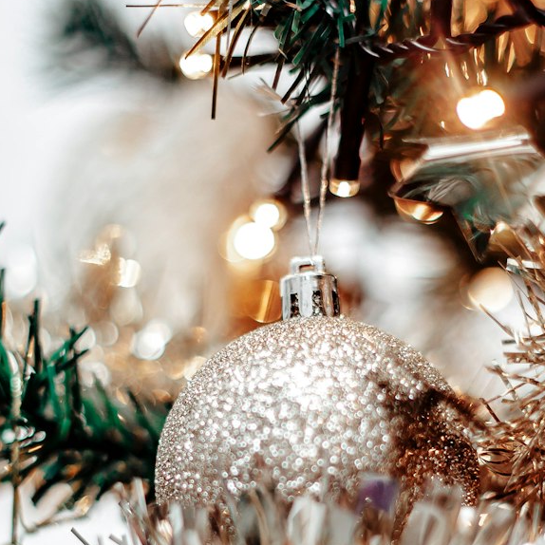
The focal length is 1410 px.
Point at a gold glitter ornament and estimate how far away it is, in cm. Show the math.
Position in the image: (314, 411)
Endpoints: (167, 420), (462, 405)
Size in pixels = √((462 − 167)² + (420 − 405)²) = 295 px
True size ≈ 5.5 cm
Distance from the camera = focal length × true size / size in pixels = 1410 × 5.5 / 295 = 26.3 cm
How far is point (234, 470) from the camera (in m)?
0.259
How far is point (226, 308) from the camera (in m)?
0.367
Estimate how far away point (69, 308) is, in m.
0.379
